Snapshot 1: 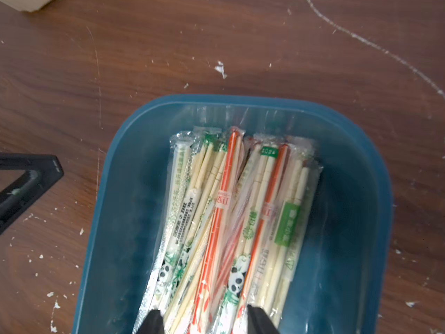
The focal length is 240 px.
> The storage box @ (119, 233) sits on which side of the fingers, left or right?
left
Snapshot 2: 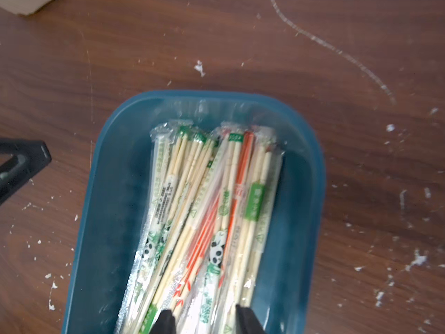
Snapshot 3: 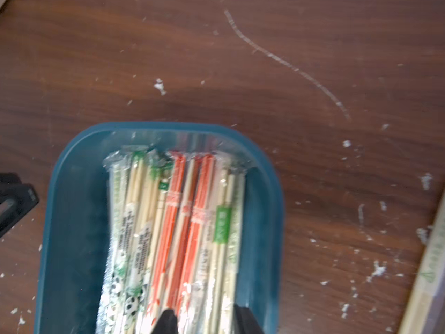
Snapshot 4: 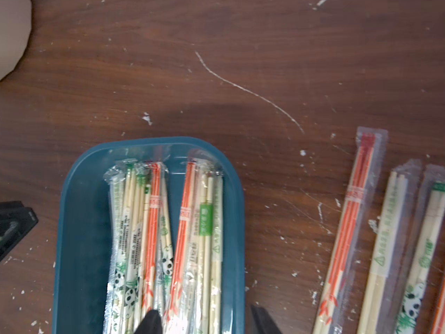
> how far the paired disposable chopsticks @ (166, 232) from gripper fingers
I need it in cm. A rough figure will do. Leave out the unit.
16
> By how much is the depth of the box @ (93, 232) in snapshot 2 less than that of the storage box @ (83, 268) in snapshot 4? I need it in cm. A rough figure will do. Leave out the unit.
4
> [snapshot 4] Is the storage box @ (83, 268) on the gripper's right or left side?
left
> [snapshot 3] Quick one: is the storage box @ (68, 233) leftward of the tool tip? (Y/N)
Y
